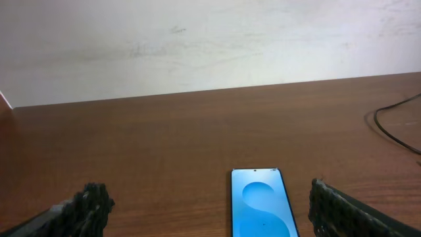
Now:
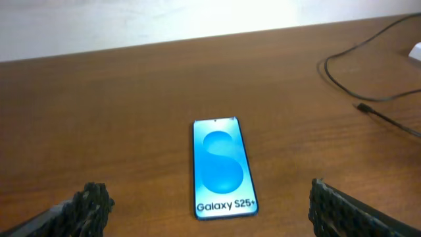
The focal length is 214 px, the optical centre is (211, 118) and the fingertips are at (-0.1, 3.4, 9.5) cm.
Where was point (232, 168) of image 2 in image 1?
[276, 227]
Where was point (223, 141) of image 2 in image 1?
[264, 194]
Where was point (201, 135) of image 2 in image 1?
[240, 185]
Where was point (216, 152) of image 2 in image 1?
[257, 206]
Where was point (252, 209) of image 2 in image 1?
out of view
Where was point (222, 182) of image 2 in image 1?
out of view
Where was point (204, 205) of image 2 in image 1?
out of view
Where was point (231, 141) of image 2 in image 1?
[273, 195]
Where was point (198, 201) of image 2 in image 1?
out of view
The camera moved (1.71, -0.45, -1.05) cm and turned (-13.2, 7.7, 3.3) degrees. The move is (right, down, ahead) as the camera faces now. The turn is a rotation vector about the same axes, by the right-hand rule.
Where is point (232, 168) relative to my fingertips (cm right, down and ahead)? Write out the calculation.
Same point in image 1: (276, 227)
Lens distortion: small
Corrected for the turn = (276, 227) rotated by (13.2, -7.7, -3.3) degrees = (246, 166)
Shift in x = 246 - 232 = 14 px
Pixels from centre = 246 - 211 = 35 px
Depth = (focal length · move right - pixels from centre · move ahead) / shift = (214 · 1.71 - 35 · (-1.05)) / 14 = (365.94 - (-36.75)) / 14 = 402.69 / 14 = 28.8 cm
Right of the camera = (x - centre x) · depth / focal length = (232 - 211) · 28.8 / 214 = 2.8 cm
Down from the camera = (y - centre y) · depth / focal length = (168 - 118) · 28.8 / 214 = 6.7 cm
Offset = (right, down, depth) - fingertips = (2.8, 6.7, 28.8) - (-0.1, 3.4, 9.5) = (2.9, 3.3, 19.3) cm
Is that point where the fingertips would close? no
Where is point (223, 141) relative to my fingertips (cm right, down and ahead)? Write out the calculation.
Same point in image 1: (264, 194)
Lens distortion: small
Corrected for the turn = (264, 194) rotated by (13.2, -7.7, -3.3) degrees = (235, 139)
Shift in x = 235 - 223 = 12 px
Pixels from centre = 235 - 211 = 24 px
Depth = (focal length · move right - pixels from centre · move ahead) / shift = (214 · 1.71 - 24 · (-1.05)) / 12 = (365.94 - (-25.2)) / 12 = 391.14 / 12 = 32.6 cm
Right of the camera = (x - centre x) · depth / focal length = (223 - 211) · 32.6 / 214 = 1.8 cm
Down from the camera = (y - centre y) · depth / focal length = (141 - 118) · 32.6 / 214 = 3.5 cm
Offset = (right, down, depth) - fingertips = (1.8, 3.5, 32.6) - (-0.1, 3.4, 9.5) = (1.9, 0.1, 23.1) cm
Is that point where the fingertips would close? no
